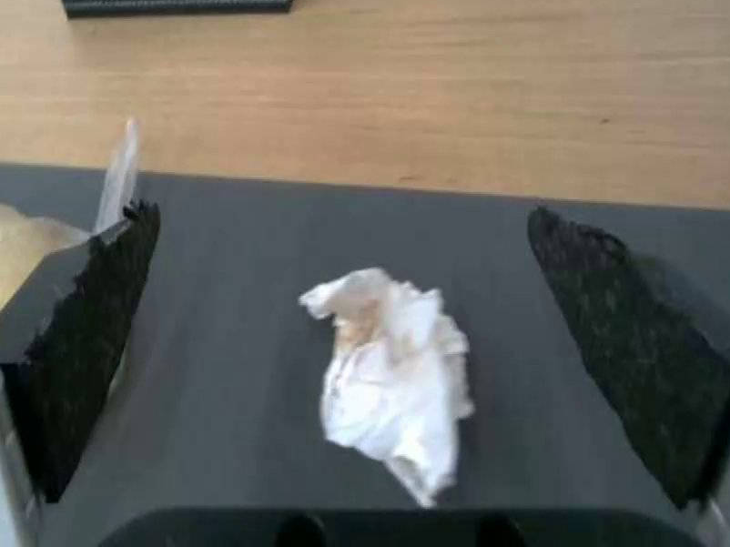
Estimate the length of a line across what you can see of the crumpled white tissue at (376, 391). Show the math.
Actual span: about 4.8 cm
Edge pixels: (321, 401), (467, 375)
Apparent span = sqrt((467 - 321)^2 + (401 - 375)^2) = 148 px
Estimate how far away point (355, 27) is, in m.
0.335
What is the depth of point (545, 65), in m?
0.285
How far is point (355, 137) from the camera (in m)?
0.254
